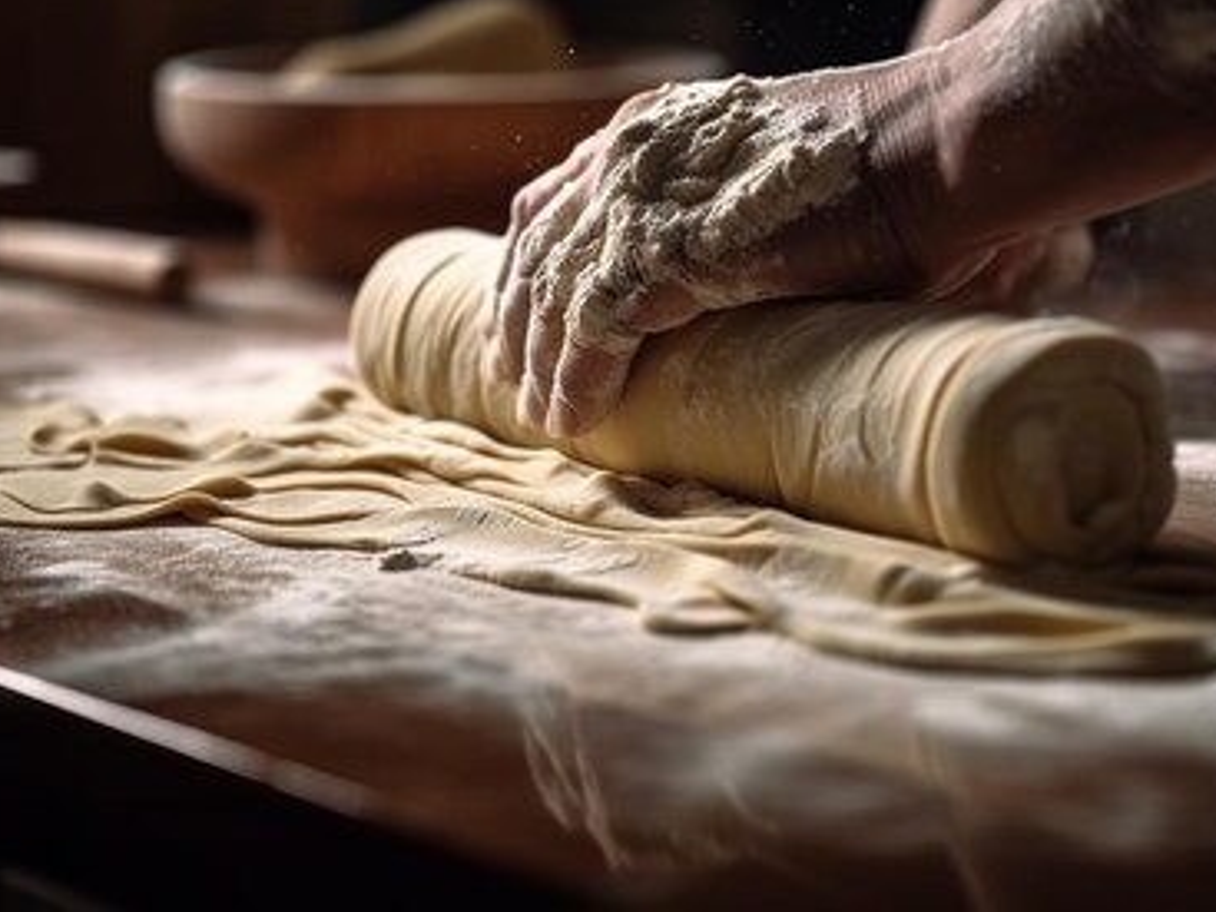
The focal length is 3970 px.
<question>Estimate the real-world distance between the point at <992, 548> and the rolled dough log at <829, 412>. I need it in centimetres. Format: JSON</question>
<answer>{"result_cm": 7}</answer>
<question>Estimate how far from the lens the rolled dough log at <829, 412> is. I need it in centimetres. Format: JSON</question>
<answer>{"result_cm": 120}</answer>
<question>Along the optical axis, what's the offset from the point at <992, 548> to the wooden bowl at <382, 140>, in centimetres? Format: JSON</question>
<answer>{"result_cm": 49}</answer>
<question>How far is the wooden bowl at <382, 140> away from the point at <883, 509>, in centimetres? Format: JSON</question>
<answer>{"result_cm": 51}</answer>
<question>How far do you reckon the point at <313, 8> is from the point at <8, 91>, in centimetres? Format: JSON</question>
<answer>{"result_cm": 17}</answer>
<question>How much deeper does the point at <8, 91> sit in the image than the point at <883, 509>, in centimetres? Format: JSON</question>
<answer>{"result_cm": 75}</answer>
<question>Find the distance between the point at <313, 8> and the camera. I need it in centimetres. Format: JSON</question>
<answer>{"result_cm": 203}</answer>
